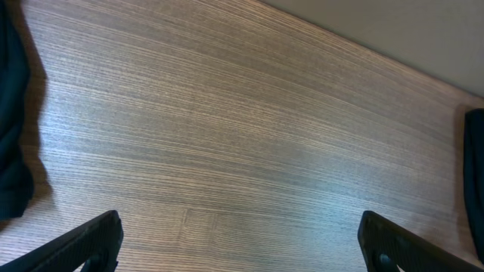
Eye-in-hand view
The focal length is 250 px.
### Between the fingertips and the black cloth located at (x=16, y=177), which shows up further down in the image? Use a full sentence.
In the image, the fingertips appear further down.

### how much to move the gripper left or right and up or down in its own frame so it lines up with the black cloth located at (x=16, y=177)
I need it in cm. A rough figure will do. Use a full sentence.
To line the gripper up with the black cloth located at (x=16, y=177) in its own frame, it should move 20 cm to the left and 5 cm down.

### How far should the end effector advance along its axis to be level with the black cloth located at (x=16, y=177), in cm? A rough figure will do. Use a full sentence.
The fingertips would draw even with the black cloth located at (x=16, y=177) after a forward move of 11 cm.

